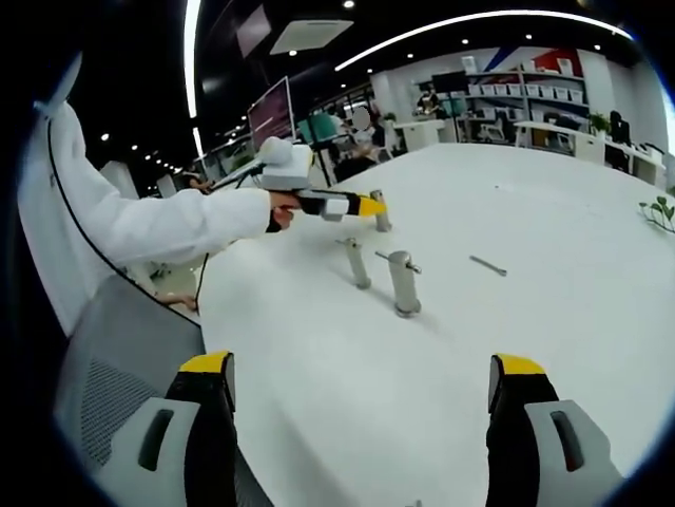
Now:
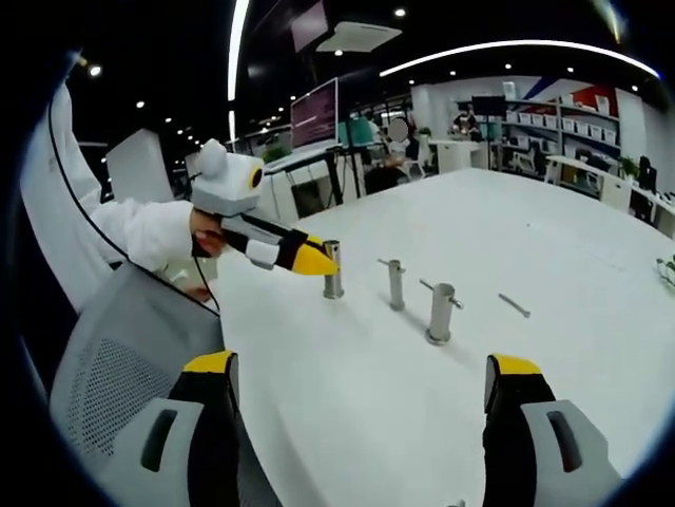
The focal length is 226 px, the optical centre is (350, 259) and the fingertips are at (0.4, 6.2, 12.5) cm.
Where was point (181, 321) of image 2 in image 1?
[166, 335]
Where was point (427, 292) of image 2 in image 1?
[384, 262]
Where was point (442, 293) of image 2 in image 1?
[399, 261]
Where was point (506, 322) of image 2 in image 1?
[479, 284]
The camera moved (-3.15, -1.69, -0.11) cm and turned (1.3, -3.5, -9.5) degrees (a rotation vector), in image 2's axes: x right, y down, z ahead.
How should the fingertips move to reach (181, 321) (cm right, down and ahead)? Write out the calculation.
In image 1: (166, 335)
Lens distortion: too large to triangulate
Depth by eye ≈ 22.9 cm
Right of the camera ≈ -22.4 cm
Down from the camera ≈ 8.2 cm
Offset = (right, down, depth) − fingertips = (-22.4, 8.2, 22.9) − (0.4, 6.2, 12.5) = (-22.8, 2.0, 10.4) cm
Between the fingers? no
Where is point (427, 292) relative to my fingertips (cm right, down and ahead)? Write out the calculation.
In image 1: (384, 262)
Lens distortion: too large to triangulate
Depth by eye ≈ 27.7 cm
Right of the camera ≈ 9.9 cm
Down from the camera ≈ 4.2 cm
Offset = (right, down, depth) − fingertips = (9.9, 4.2, 27.7) − (0.4, 6.2, 12.5) = (9.5, -2.0, 15.2) cm
Between the fingers? no
